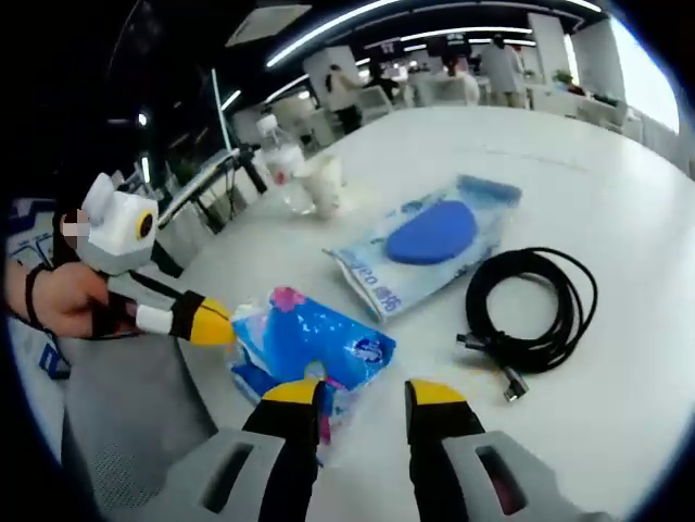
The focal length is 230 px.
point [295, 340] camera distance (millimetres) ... 167
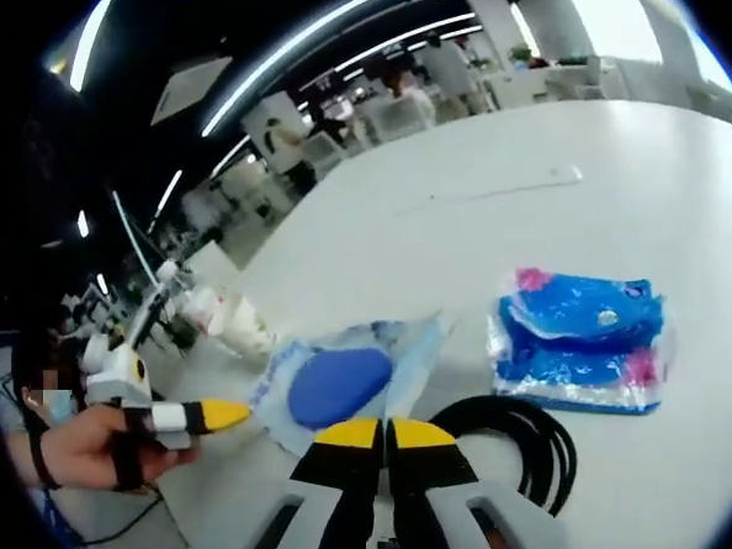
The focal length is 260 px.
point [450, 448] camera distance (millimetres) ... 71
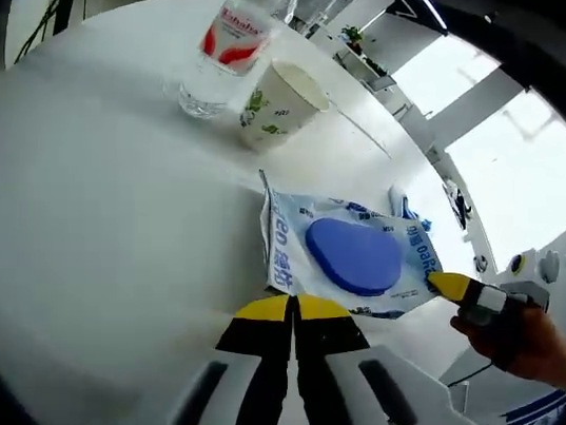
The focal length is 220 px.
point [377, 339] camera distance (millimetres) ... 208
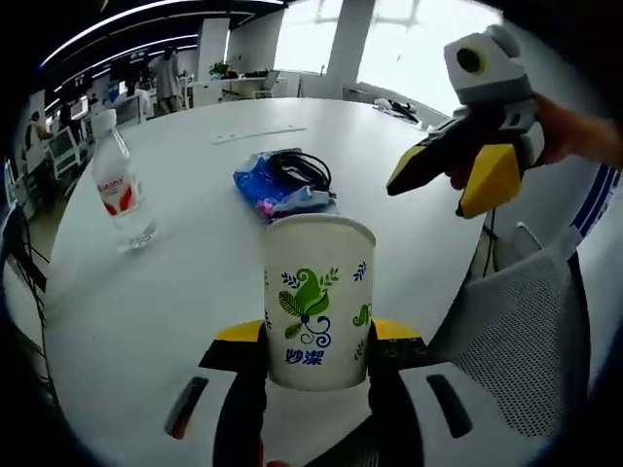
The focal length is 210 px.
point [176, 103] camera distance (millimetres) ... 1801
